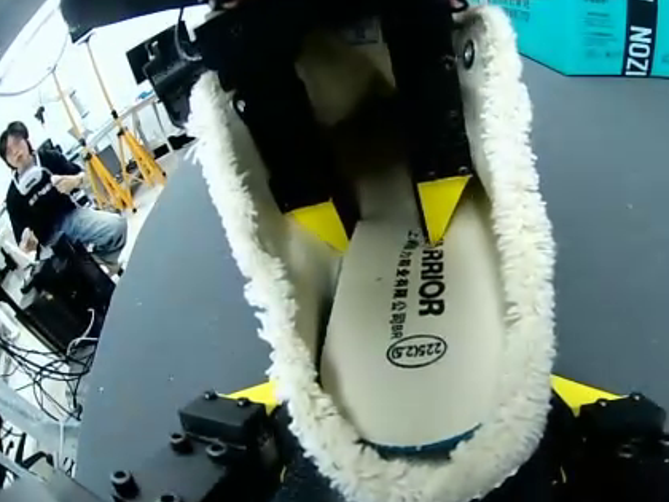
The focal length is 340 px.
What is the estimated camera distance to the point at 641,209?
12.4cm

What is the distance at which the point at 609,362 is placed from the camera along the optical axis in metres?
0.086

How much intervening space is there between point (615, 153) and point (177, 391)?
11.80 inches

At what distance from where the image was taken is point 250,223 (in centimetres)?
9.9

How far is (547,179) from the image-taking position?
0.536 feet

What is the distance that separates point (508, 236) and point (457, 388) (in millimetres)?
40

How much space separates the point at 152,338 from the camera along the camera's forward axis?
17.3cm

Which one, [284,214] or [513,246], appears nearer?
[513,246]

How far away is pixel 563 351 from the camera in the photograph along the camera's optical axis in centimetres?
9.7

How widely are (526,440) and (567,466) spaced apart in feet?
0.063

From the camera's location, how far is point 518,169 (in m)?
0.072

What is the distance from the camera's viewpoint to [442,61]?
0.085m

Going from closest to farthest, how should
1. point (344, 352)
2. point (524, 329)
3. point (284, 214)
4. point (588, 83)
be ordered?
point (524, 329) → point (344, 352) → point (284, 214) → point (588, 83)

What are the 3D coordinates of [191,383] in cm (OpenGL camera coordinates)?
(-7.2, -6.1, -14.3)

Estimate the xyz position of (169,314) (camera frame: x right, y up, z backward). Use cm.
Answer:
(-10.1, -3.7, -18.2)

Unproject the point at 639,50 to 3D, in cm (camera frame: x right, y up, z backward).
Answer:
(34.5, 25.5, -22.0)

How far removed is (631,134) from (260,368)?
0.296 metres

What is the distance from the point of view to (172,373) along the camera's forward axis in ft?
0.494

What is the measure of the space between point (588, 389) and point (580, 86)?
1.092ft

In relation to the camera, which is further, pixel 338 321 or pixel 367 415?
pixel 338 321

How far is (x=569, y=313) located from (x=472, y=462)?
8.2 cm

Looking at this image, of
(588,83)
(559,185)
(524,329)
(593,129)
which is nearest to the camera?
(524,329)

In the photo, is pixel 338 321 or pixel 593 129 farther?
pixel 593 129
